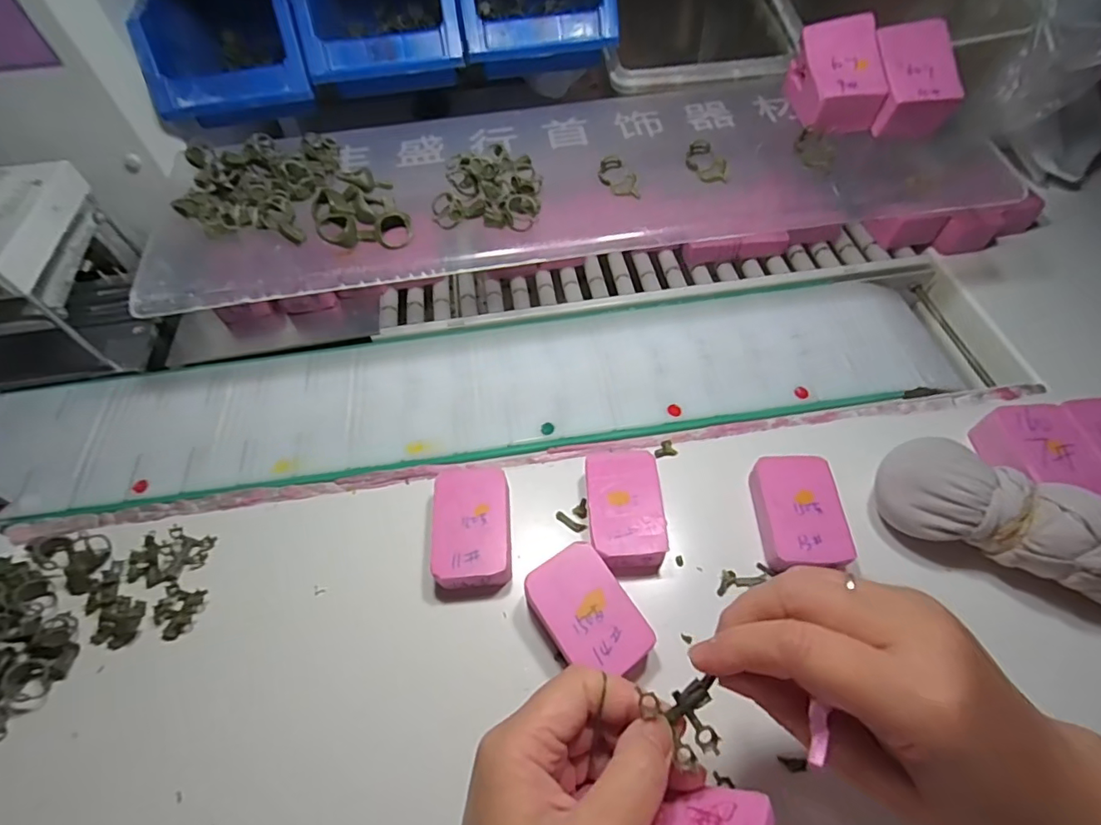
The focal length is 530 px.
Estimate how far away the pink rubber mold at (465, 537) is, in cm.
33.6
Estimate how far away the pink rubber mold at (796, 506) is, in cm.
33.5
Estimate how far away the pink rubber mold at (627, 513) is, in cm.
33.8
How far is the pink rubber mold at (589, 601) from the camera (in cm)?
30.2
